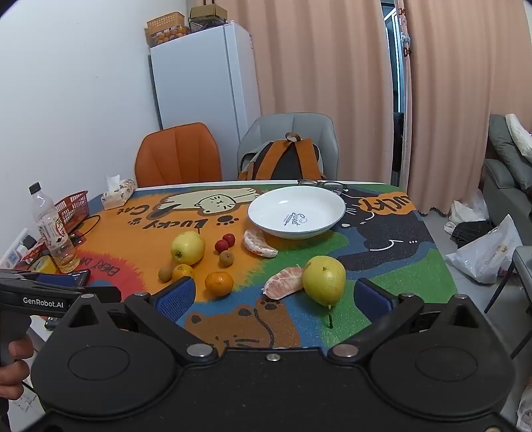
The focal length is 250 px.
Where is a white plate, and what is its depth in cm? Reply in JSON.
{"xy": [266, 206], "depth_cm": 56.7}
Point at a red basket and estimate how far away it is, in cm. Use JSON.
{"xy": [73, 209], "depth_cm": 67.3}
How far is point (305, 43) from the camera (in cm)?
137.1
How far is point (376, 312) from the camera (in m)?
0.10
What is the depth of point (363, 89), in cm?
145.5
